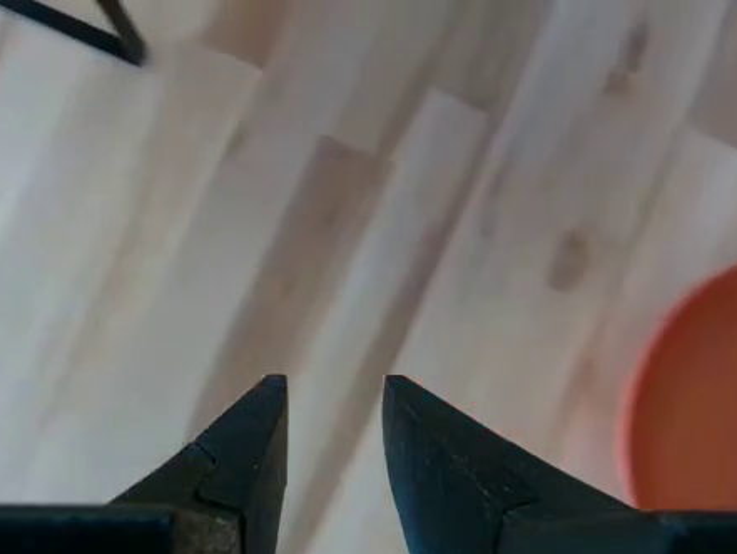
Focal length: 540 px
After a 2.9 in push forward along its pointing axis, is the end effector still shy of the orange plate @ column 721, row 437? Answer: Yes.
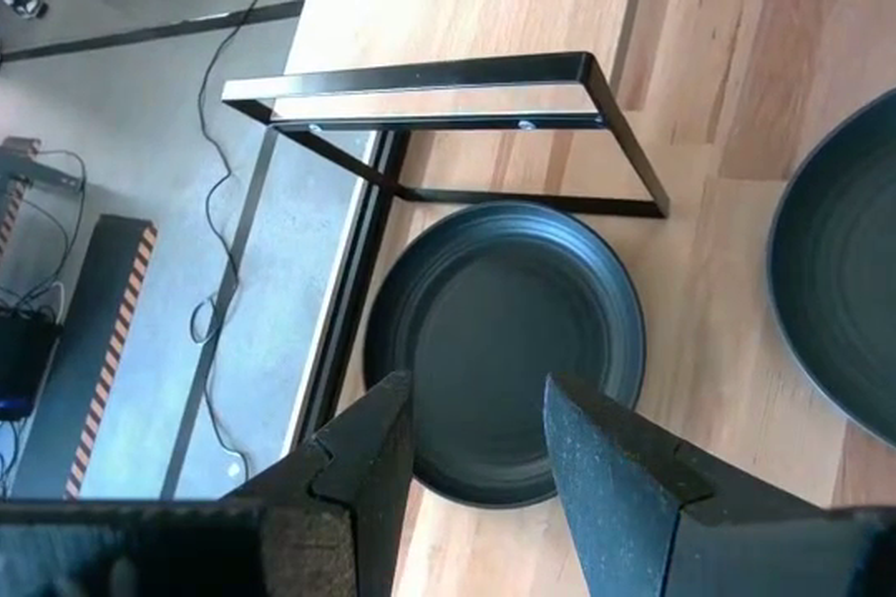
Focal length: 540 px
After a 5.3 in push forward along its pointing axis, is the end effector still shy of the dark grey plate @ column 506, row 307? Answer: Yes.
